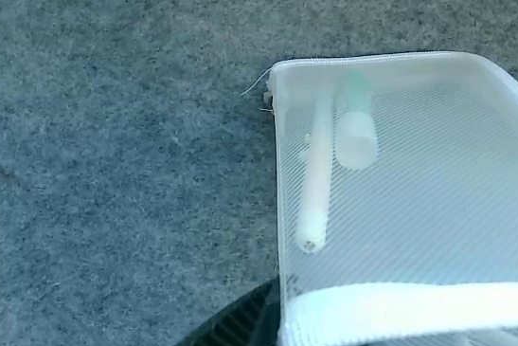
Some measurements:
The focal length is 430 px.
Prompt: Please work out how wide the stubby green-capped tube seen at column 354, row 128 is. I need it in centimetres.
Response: It's about 2.2 cm across.

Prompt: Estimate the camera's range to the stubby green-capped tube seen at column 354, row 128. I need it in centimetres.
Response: Approximately 27.3 cm.

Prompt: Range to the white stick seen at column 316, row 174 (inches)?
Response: 10.0 in, roughly.

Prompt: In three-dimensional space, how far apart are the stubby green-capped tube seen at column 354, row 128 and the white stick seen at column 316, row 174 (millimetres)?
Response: Close to 45 mm.

